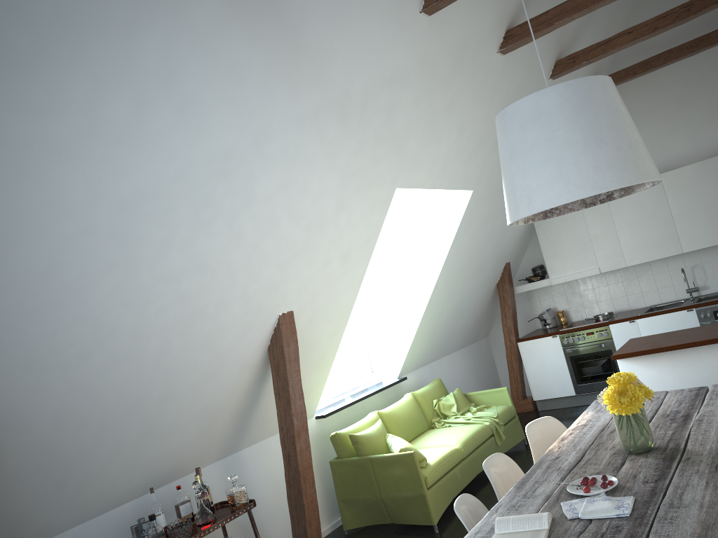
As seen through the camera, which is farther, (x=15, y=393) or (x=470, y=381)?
(x=470, y=381)

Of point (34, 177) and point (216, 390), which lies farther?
point (216, 390)

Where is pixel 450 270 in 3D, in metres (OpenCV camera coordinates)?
(0.95, 0.02, 6.44)

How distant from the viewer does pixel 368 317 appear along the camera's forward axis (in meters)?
6.78

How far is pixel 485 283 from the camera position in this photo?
752 centimetres

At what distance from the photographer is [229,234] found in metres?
3.53

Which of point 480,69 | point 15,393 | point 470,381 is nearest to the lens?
point 15,393

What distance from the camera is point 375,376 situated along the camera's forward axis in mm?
6661

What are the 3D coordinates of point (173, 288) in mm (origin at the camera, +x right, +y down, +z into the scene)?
(-1007, 109, 3376)

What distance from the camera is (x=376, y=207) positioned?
4.68 meters

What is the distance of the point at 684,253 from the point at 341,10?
554 cm

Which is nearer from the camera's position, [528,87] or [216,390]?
[216,390]

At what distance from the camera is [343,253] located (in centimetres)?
461

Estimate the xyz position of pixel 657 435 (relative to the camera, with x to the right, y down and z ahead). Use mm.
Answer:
(1457, 813, 3037)

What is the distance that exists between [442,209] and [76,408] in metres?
3.96

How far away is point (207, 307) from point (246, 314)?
381mm

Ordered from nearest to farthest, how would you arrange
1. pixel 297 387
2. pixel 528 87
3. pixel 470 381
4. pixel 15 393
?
pixel 15 393 → pixel 297 387 → pixel 528 87 → pixel 470 381

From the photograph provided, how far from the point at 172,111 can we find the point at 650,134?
20.4ft

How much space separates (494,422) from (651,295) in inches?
115

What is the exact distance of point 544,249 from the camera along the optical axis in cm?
765

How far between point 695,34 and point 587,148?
5601mm

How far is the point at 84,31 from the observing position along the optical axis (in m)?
2.37

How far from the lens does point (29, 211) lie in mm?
2527
